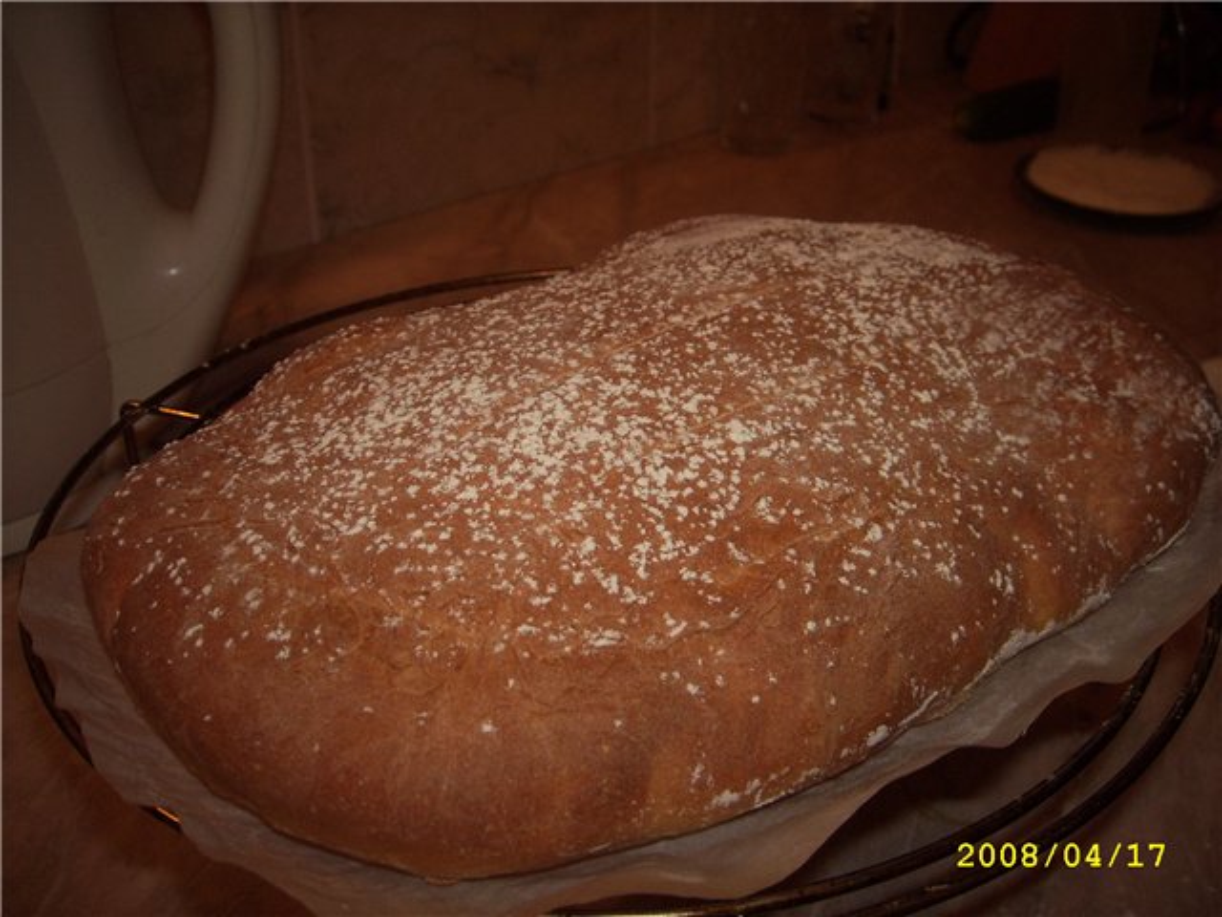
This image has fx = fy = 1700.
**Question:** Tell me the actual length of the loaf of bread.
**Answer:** 11.8 inches

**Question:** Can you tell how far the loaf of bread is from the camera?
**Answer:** 17.4 inches

